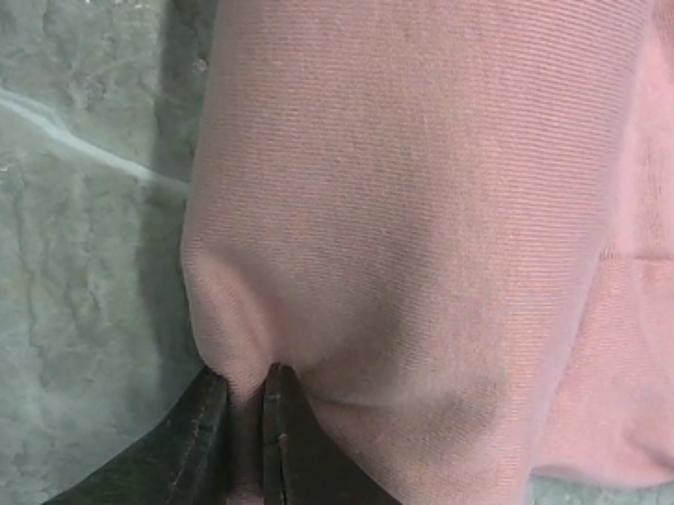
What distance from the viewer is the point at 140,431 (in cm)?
15.2

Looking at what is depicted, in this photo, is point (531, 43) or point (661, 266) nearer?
point (531, 43)

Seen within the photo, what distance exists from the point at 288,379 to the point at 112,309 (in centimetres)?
4.1

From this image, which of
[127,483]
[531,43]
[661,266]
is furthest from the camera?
[661,266]

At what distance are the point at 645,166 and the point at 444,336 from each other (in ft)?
0.25

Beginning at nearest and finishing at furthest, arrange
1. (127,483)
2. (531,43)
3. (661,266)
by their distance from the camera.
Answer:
(127,483) → (531,43) → (661,266)

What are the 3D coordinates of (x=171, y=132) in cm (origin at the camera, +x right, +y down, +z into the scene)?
(-3.3, -2.4, 14.4)

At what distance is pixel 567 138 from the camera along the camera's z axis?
137mm

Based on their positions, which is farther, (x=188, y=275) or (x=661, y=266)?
(x=661, y=266)

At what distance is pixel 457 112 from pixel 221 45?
4.5cm

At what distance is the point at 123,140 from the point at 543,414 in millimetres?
102

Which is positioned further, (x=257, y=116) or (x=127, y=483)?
(x=257, y=116)

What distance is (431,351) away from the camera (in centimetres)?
13.9

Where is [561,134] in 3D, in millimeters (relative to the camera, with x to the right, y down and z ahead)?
(40, -21, 136)

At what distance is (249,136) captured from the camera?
0.442 feet

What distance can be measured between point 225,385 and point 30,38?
73 mm

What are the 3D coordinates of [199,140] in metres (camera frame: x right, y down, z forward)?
(-0.027, -0.022, 0.141)

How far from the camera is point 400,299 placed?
13.8 centimetres

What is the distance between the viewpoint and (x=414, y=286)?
0.14 meters

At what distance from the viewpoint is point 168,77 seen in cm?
14.2

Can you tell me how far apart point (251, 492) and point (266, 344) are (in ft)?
0.10

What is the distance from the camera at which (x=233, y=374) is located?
0.456 ft

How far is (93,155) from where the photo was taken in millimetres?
139
